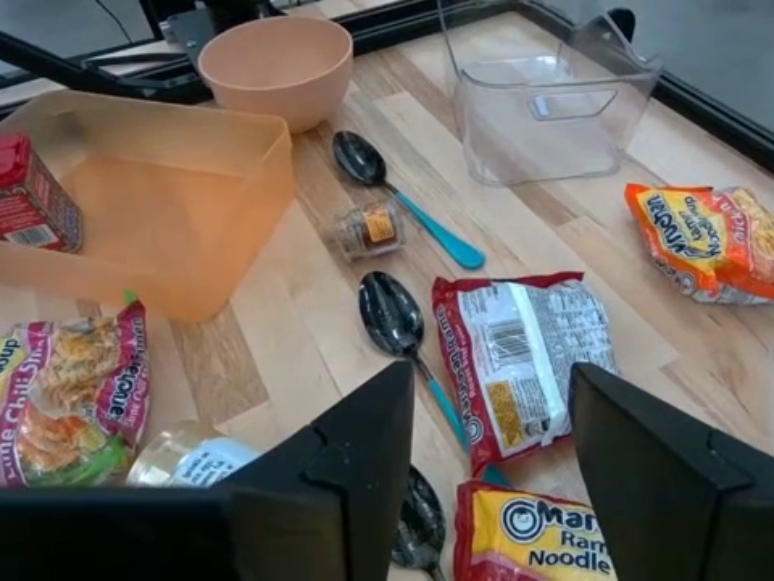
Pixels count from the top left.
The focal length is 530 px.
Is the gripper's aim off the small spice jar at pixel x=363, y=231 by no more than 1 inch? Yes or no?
no
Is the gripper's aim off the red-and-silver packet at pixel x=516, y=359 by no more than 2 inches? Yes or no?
no
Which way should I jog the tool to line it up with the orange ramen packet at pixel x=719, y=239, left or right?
right
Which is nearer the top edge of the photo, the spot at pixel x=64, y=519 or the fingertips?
the fingertips
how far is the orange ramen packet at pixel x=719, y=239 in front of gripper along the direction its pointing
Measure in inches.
10.7 inches
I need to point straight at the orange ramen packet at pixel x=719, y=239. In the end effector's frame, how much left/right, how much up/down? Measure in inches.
7.5 inches right, then 1.6 inches down
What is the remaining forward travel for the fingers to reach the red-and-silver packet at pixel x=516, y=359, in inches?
7.6 inches
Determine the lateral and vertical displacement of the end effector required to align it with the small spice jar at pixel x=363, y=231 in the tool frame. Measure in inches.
2.9 inches left, then 1.7 inches down
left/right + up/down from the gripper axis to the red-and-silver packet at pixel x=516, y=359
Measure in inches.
1.4 inches right, then 3.8 inches down
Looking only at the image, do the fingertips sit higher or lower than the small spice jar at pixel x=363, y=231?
lower
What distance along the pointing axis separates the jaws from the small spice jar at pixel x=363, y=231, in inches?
12.1 inches
